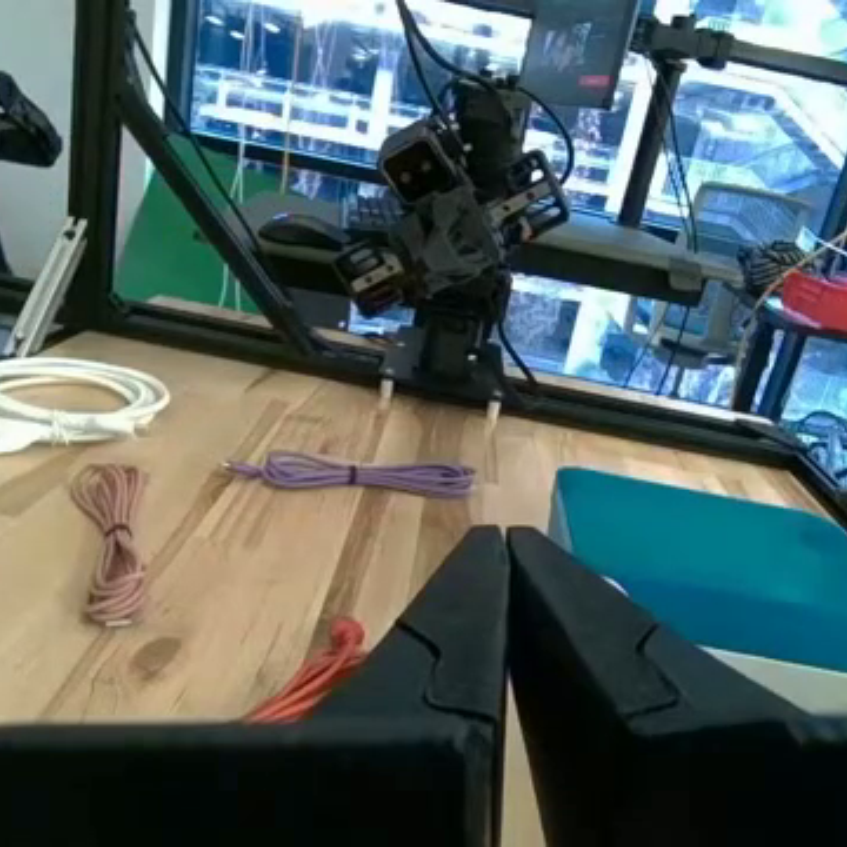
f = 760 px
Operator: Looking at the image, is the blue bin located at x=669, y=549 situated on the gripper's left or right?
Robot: Relative to the end effector, the blue bin falls on the right.
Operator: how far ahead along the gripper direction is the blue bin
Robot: In the gripper's forward direction, the gap from the tips to the blue bin measures 0.34 metres.
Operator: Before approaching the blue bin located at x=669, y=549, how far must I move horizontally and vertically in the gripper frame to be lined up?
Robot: In the gripper frame, pointing the fingers straight at the blue bin located at x=669, y=549 calls for a shift of 0.14 metres right and 0.20 metres down.
